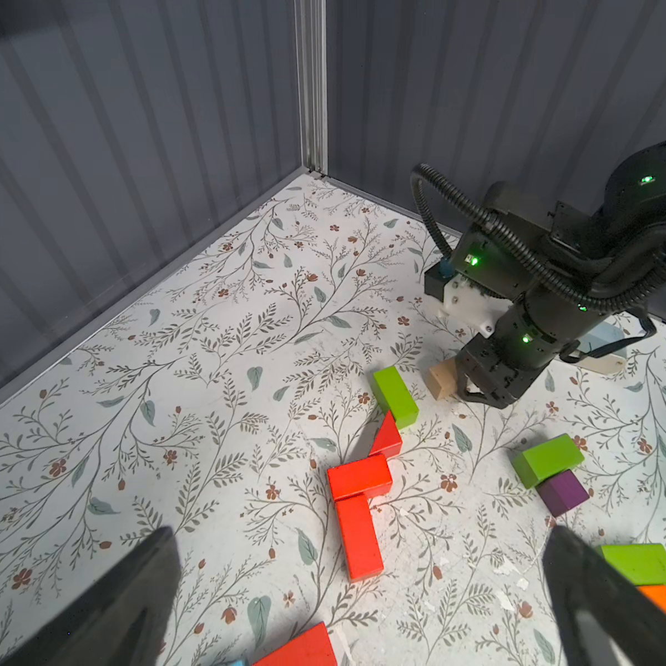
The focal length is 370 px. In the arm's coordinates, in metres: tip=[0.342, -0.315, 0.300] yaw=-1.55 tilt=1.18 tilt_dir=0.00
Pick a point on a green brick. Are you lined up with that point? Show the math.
Green brick: at (394, 398)
Where the gripper would land if it went straight down: (342, 636)
Offset right in the image ≈ 0.051 m
Offset up in the image ≈ 0.194 m
Image right, in the arm's axes = (cos(yaw), sin(yaw)) = (cos(-1.55), sin(-1.55)) = (0.021, -1.000)
Image up, in the arm's axes = (-sin(yaw), cos(yaw)) = (1.000, 0.021)
Move = offset right × image right + offset up × image up = 0.051 × (0.021, -1.000) + 0.194 × (1.000, 0.021) = (0.195, -0.047) m
Target = tip + move = (0.342, -0.315) + (0.195, -0.047) = (0.537, -0.362) m
Distance to move = √(0.195² + (-0.047)²) = 0.201 m
Lined up (within 0.02 m)? 0.201 ≥ 0.02, so no
